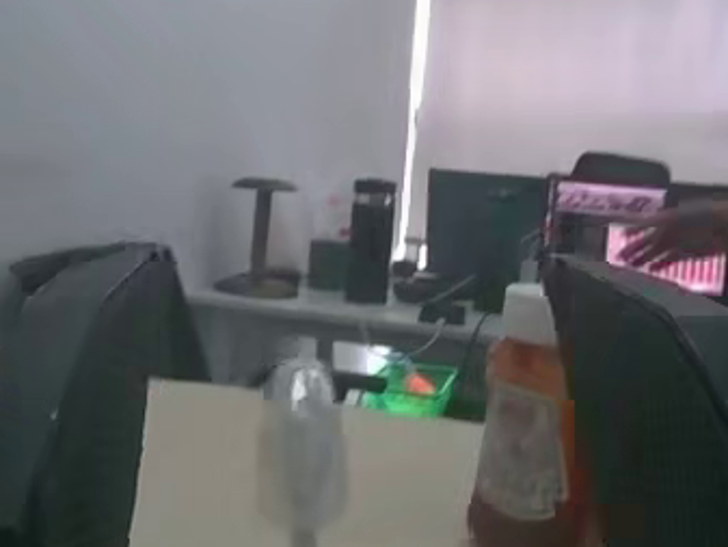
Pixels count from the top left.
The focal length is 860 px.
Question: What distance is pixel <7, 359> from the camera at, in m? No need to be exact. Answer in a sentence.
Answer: It's about 0.07 meters away.

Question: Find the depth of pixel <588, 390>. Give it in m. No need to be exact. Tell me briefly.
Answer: 0.10 meters from the camera.

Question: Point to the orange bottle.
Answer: <534, 433>

